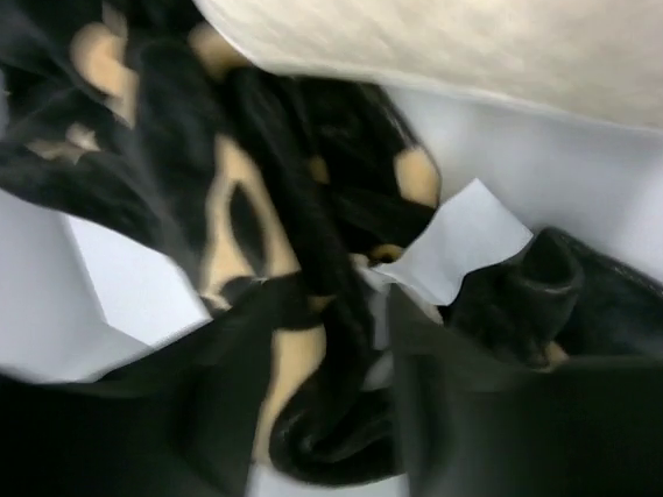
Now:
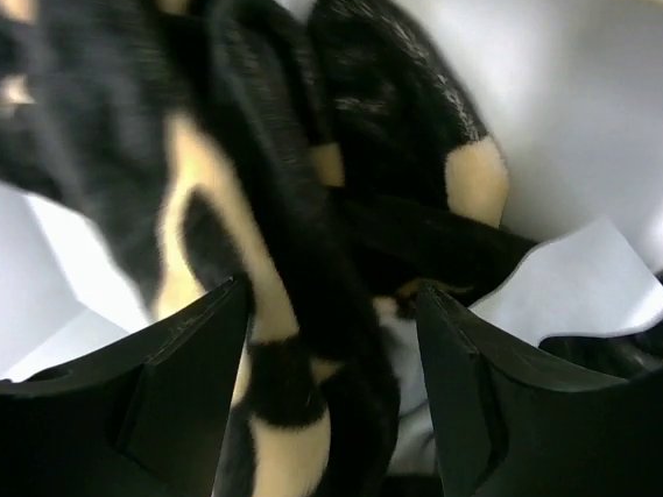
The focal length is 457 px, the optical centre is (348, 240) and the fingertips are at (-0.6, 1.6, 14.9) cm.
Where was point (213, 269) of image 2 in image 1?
[246, 232]
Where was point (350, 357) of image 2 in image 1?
[336, 293]
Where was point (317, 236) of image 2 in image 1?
[312, 211]
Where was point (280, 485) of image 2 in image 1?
[294, 366]
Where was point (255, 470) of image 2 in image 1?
[277, 360]
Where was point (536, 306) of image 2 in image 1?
[452, 246]
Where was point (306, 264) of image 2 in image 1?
[305, 229]
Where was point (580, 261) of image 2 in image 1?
[473, 213]
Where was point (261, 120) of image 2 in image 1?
[274, 141]
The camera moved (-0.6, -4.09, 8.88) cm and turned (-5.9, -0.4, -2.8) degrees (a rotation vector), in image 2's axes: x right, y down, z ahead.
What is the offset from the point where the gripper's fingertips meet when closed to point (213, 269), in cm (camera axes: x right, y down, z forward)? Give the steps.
In image 1: (246, 232)
Lens distortion: small
With the camera's turn undone = (246, 232) rotated by (5.9, 0.4, 2.8) degrees = (250, 180)
Disparity in y = 180 - 269 = -89 px
Pixels from centre = 180 - 240 = -60 px
Depth = (focal length × move down - pixels from centre × move ahead) / disparity = (457 × (-4.09) - (-60) × 8.88) / (-89) = (-1869.13 - (-532.8)) / (-89) = -1336.33 / (-89) = 15.0 cm
Right of the camera = (x - centre x) × depth / focal length = (213 - 348) × 15.0 / 457 = -4.4 cm
Down from the camera = (y - centre y) × depth / focal length = (269 - 240) × 15.0 / 457 = 1.0 cm
From the fingertips = (right, down, depth) - fingertips = (-4.4, 1.0, 15.0) - (-0.6, 1.6, 14.9) = (-3.8, -0.6, 0.1) cm
Would the fingertips close on that exact spot? maybe
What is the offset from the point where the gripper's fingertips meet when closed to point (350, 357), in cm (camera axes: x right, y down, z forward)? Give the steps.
In image 1: (336, 293)
Lens distortion: small
With the camera's turn undone = (336, 293) rotated by (5.9, 0.4, 2.8) degrees = (338, 245)
Disparity in y = 245 - 357 = -112 px
Pixels from centre = 245 - 240 = 5 px
Depth = (focal length × move down - pixels from centre × move ahead) / disparity = (457 × (-4.09) - 5 × 8.88) / (-112) = (-1869.13 - 44.4) / (-112) = -1913.53 / (-112) = 17.1 cm
Right of the camera = (x - centre x) × depth / focal length = (350 - 348) × 17.1 / 457 = 0.1 cm
Down from the camera = (y - centre y) × depth / focal length = (357 - 240) × 17.1 / 457 = 4.4 cm
From the fingertips = (right, down, depth) - fingertips = (0.1, 4.4, 17.1) - (-0.6, 1.6, 14.9) = (0.7, 2.8, 2.2) cm
Would the fingertips close on that exact spot? no
